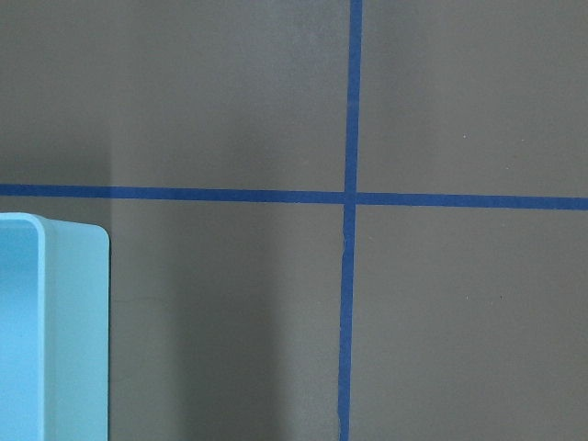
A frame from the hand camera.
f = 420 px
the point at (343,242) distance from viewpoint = 36.5 centimeters
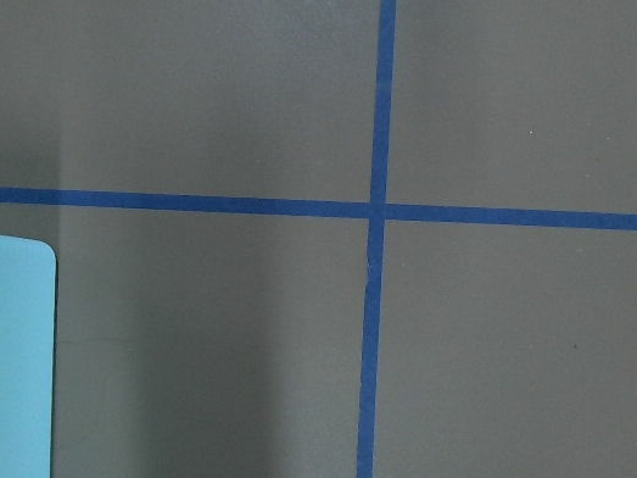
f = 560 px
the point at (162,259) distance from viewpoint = 36.5 centimeters
